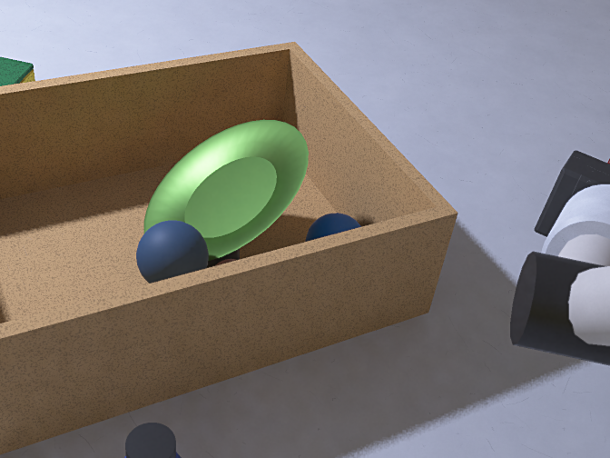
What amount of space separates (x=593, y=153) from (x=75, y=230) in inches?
23.96

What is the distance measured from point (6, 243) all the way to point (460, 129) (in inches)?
21.17

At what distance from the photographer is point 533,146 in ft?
3.21

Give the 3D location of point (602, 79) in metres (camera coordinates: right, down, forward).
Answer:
(0.411, -0.206, 1.125)

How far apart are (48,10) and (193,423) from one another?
0.70 m

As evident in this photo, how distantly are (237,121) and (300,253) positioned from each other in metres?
0.30

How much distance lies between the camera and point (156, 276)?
0.63 meters

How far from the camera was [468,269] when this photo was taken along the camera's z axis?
31.51 inches

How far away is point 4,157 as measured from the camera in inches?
30.50

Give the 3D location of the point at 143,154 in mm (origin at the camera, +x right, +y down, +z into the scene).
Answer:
(-167, -78, 849)

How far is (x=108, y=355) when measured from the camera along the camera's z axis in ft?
1.91

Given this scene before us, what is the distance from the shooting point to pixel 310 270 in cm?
62.9

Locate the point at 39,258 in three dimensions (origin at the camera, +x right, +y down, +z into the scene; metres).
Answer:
(-0.242, 0.027, 0.746)

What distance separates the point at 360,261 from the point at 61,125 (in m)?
0.33

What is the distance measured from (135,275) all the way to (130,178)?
14.4 cm

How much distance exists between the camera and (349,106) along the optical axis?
0.78 metres

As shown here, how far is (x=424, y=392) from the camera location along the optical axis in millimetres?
679

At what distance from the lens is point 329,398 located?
0.66 metres
